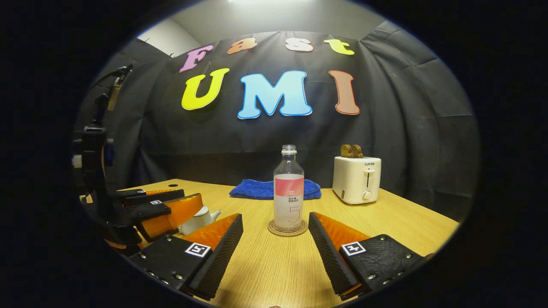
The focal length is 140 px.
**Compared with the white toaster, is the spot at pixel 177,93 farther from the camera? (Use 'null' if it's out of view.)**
Yes

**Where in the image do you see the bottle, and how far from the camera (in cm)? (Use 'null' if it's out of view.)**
288,192, 24.2 centimetres

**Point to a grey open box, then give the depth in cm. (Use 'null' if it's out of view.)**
null

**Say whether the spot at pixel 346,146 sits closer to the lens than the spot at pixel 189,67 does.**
Yes

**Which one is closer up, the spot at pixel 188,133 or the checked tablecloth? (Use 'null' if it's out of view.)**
null

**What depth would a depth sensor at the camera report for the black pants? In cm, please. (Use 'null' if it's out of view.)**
null

